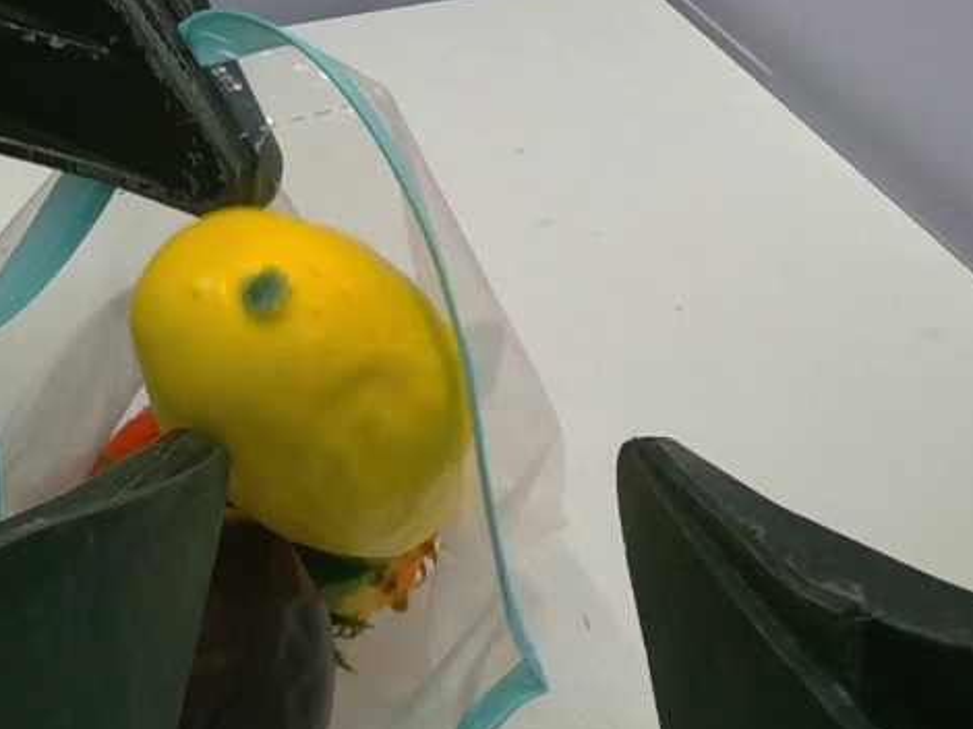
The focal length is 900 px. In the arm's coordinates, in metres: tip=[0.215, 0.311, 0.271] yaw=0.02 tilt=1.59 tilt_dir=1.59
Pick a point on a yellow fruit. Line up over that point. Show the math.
Yellow fruit: at (299, 375)
Going straight down, the gripper lands at: (409, 497)
Offset right in the picture ≈ -0.020 m
Offset up in the picture ≈ 0.008 m
Picture right, in the arm's axes = (cos(yaw), sin(yaw)) = (cos(0.02), sin(0.02)) = (1.000, 0.020)
Picture up, in the arm's axes = (-sin(yaw), cos(yaw)) = (-0.020, 1.000)
Move = offset right × picture right + offset up × picture up = -0.020 × (1.000, 0.020) + 0.008 × (-0.020, 1.000) = (-0.020, 0.008) m
Goal = tip + move = (0.215, 0.311) + (-0.020, 0.008) = (0.195, 0.319) m
Length of the move = √((-0.020)² + 0.008²) = 0.022 m
Lined up before moving (within 0.02 m)? 0.022 ≥ 0.02, so no
